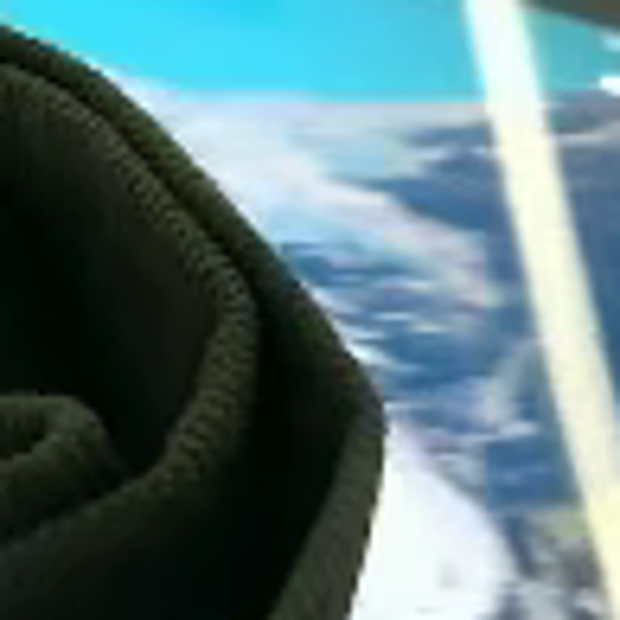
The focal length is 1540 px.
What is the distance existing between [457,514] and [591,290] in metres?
0.157

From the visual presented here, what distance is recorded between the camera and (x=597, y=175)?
78.5cm

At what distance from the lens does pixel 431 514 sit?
621 mm

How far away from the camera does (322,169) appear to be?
709 millimetres

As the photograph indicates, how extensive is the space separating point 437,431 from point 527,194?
0.159m

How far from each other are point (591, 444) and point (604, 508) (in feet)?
0.106

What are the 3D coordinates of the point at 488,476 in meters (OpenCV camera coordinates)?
(0.074, 0.069, 0.645)

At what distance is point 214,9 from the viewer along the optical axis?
74.3 cm

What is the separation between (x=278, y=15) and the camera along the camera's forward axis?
2.487 feet

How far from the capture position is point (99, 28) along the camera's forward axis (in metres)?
0.704

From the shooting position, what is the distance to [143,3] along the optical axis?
2.380 ft

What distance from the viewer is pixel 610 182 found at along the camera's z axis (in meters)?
0.785

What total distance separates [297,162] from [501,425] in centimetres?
15.0

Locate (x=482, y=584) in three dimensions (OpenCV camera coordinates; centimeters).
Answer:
(6.8, 10.9, 61.1)

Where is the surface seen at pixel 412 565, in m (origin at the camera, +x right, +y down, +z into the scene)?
(0.040, 0.100, 0.601)

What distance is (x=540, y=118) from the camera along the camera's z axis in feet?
2.600

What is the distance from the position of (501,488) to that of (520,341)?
81 mm

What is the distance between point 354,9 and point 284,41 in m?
0.053
